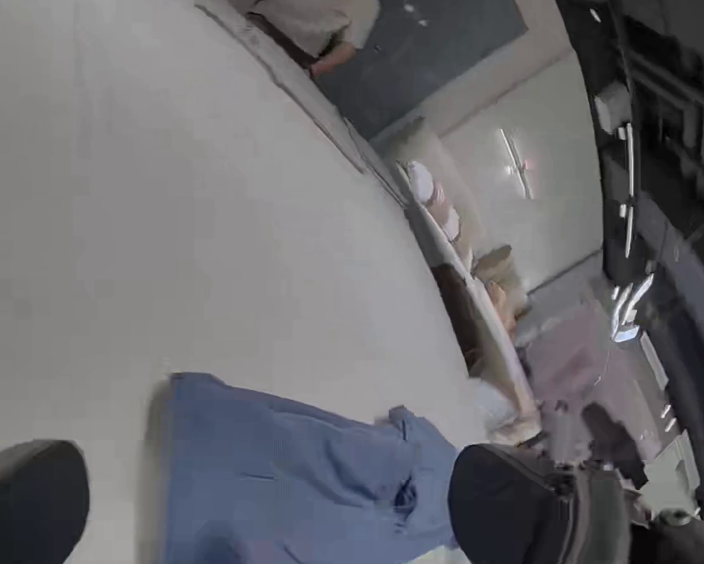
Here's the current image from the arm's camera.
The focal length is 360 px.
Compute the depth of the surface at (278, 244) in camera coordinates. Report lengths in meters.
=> 0.35 m.
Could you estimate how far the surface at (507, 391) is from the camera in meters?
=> 2.45 m.
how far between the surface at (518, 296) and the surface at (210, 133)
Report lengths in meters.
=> 6.02 m.
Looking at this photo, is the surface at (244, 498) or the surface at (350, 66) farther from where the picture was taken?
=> The surface at (350, 66).
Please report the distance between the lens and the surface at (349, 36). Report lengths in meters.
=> 1.35 m.
